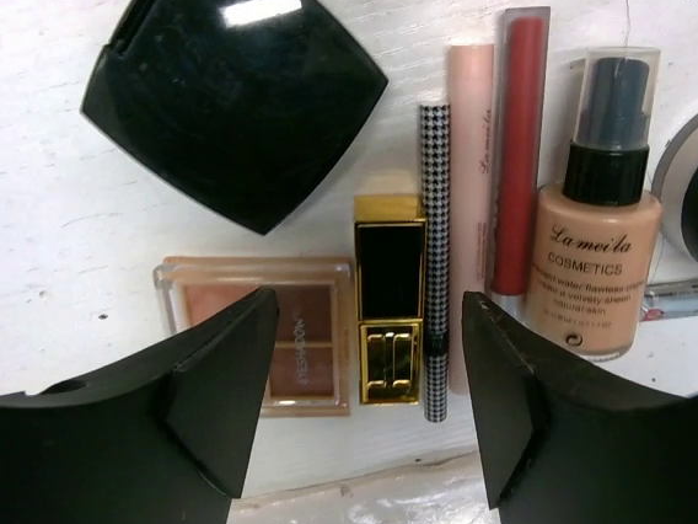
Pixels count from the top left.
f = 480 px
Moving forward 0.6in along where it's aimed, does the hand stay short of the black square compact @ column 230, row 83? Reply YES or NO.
YES
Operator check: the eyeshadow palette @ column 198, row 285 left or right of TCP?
Left
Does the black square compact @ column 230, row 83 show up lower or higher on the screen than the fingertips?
Higher
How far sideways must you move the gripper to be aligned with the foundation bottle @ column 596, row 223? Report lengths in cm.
6.7cm right
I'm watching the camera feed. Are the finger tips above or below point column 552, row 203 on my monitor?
Below
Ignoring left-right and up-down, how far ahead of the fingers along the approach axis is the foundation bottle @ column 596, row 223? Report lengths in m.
0.013m
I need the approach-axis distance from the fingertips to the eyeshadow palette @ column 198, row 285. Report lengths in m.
0.017m
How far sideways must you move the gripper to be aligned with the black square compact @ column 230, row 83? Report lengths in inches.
1.4in left
